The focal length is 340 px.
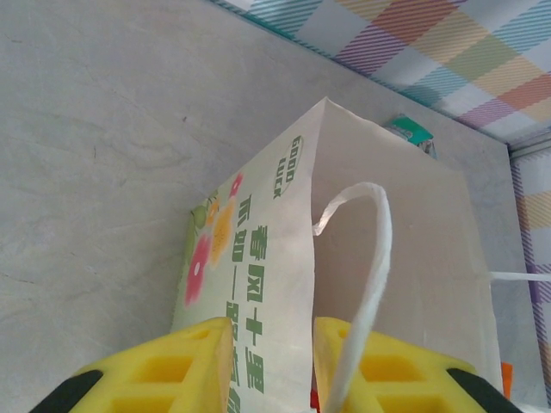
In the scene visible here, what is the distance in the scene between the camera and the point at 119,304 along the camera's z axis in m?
0.340

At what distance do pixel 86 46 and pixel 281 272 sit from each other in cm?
37.7

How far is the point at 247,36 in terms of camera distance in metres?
0.501

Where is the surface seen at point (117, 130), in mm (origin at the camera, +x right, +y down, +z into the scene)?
(-172, -87, 377)

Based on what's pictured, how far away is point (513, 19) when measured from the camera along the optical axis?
0.514 metres

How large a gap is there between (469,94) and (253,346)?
72.6 centimetres

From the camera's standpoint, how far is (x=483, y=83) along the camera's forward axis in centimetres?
65.2

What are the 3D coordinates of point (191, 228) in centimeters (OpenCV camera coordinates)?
(-8.7, 2.3, 37.4)

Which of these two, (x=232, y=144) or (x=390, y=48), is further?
(x=390, y=48)

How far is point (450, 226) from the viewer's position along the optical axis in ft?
0.740

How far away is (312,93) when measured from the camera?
54.1 cm

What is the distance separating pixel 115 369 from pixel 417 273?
0.756 feet

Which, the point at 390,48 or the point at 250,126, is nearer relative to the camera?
the point at 250,126

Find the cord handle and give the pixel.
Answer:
(375,257)

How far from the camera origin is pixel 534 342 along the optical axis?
706 mm

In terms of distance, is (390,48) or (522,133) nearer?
(390,48)

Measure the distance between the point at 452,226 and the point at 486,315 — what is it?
0.192 feet

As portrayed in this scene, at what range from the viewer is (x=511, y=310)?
0.691m
